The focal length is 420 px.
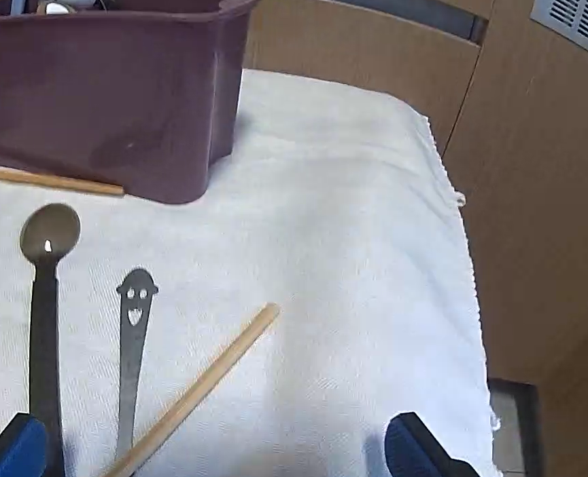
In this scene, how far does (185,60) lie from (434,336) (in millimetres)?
161

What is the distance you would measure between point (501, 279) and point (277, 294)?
468 millimetres

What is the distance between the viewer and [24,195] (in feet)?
0.674

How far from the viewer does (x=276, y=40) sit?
37.3cm

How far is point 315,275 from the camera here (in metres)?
0.190

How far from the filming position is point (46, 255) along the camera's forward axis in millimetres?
174

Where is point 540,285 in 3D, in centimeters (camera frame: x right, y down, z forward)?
(36.3, 5.3, 53.3)

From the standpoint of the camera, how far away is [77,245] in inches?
7.27

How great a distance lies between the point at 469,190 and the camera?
0.457m

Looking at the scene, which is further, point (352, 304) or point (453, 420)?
point (352, 304)

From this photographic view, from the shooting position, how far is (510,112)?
0.390 meters

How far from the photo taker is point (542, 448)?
0.633m

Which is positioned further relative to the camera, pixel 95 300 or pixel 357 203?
pixel 357 203

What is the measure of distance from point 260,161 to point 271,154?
0.49 inches

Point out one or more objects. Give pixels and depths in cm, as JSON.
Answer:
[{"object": "bin", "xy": [96, 107], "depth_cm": 18.4}, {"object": "desk", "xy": [321, 241], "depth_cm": 20.8}]

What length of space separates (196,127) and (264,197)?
0.058 metres

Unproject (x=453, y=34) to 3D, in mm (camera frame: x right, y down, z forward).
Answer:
(162, -202, 356)

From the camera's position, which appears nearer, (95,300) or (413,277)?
(95,300)
